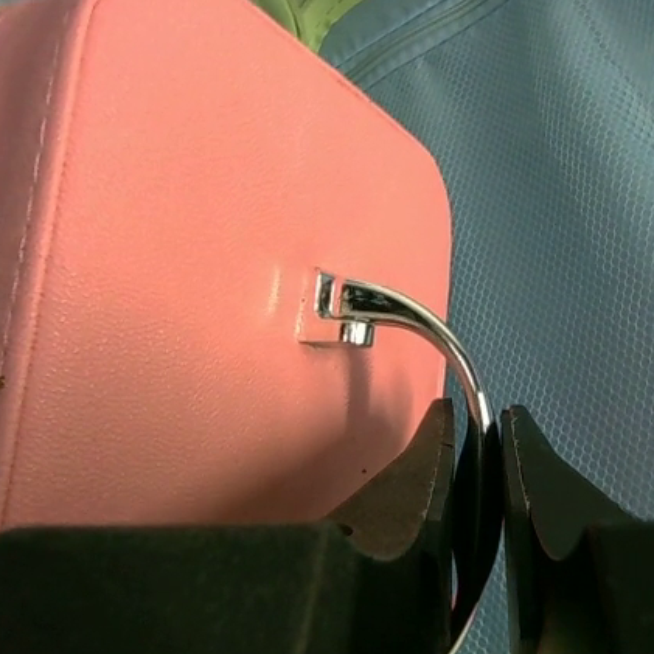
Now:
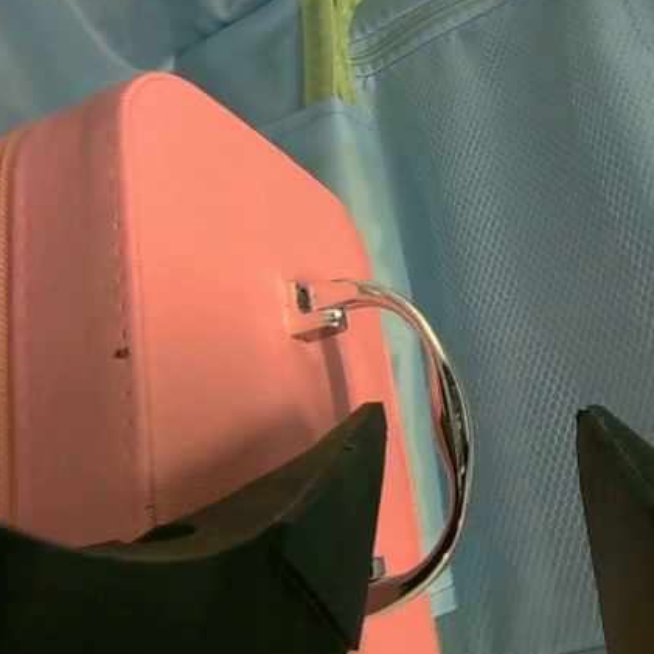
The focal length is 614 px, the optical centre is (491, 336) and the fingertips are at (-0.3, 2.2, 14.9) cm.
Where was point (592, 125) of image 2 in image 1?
[561, 141]
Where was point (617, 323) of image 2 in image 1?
[599, 340]
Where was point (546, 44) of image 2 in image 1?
[511, 64]
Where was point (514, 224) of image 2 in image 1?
[490, 245]
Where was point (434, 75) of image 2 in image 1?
[402, 102]
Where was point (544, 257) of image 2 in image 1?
[521, 276]
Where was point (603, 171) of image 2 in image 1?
[575, 187]
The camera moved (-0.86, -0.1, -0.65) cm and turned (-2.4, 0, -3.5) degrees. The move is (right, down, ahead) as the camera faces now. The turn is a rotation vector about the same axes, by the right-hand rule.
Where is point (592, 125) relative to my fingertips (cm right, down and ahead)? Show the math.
Same point in image 1: (561, 141)
Lens distortion: small
Corrected for the turn = (561, 141) rotated by (2.4, 0, 3.5) degrees = (575, 117)
Disparity in x = 575 − 592 = -17 px
Pixels from centre = 575 − 491 = 84 px
Depth = (focal length × move right − pixels from centre × move ahead) / disparity = (614 × (-0.86) − 84 × (-0.65)) / (-17) = (-528.04 − (-54.6)) / (-17) = -473.44 / (-17) = 27.8 cm
Right of the camera = (x − centre x) × depth / focal length = (592 − 491) × 27.8 / 614 = 4.6 cm
Down from the camera = (y − centre y) × depth / focal length = (125 − 336) × 27.8 / 614 = -9.6 cm
Offset = (right, down, depth) − fingertips = (4.6, -9.6, 27.8) − (-0.3, 2.2, 14.9) = (4.9, -11.8, 12.9) cm
Between the fingers? no
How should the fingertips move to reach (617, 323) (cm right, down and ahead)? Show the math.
Same point in image 1: (599, 340)
Lens distortion: small
Corrected for the turn = (599, 340) rotated by (2.4, 0, 3.5) degrees = (599, 321)
Disparity in x = 599 − 617 = -18 px
Pixels from centre = 599 − 491 = 108 px
Depth = (focal length × move right − pixels from centre × move ahead) / disparity = (614 × (-0.86) − 108 × (-0.65)) / (-18) = (-528.04 − (-70.2)) / (-18) = -457.84 / (-18) = 25.4 cm
Right of the camera = (x − centre x) × depth / focal length = (617 − 491) × 25.4 / 614 = 5.2 cm
Down from the camera = (y − centre y) × depth / focal length = (323 − 336) × 25.4 / 614 = -0.5 cm
Offset = (right, down, depth) − fingertips = (5.2, -0.5, 25.4) − (-0.3, 2.2, 14.9) = (5.5, -2.7, 10.5) cm
Between the fingers? no
